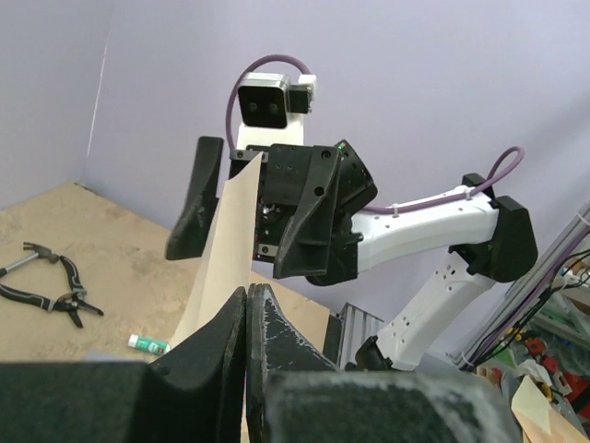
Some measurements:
The green-and-white glue stick at (x=147, y=344) is how far from the camera (centimetres)?
Around 62.2 centimeters.
The letter at (x=234, y=231) is how far from the camera (centimetres)?
Around 15.2 centimeters.
The surface at (x=523, y=138) is how far from the camera (centimetres)?
Around 75.4 centimeters.
The surface at (x=422, y=29) is how far from the camera (centimetres)?
Around 72.0 centimeters.
